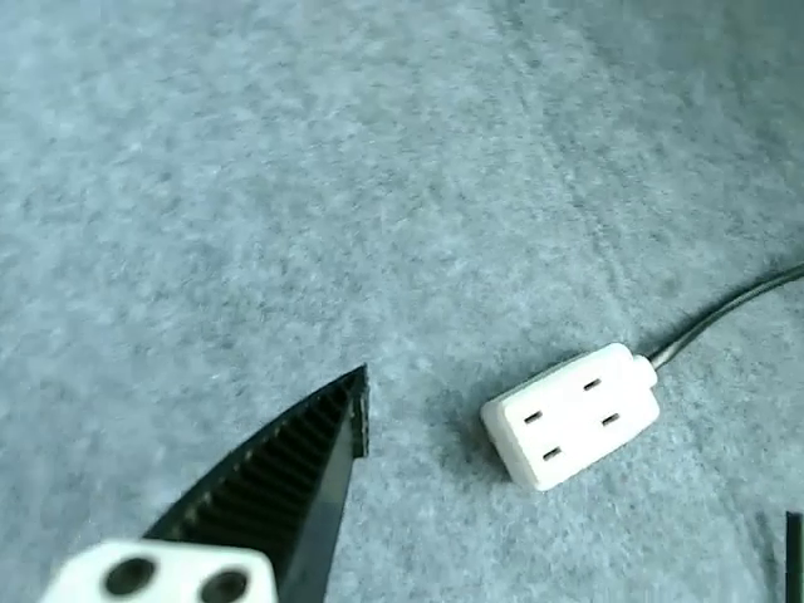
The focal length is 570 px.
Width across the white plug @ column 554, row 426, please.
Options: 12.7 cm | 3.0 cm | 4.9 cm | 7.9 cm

3.0 cm

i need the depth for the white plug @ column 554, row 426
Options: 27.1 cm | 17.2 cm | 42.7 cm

17.2 cm

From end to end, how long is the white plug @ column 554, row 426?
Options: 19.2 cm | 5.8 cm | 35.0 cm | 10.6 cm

5.8 cm

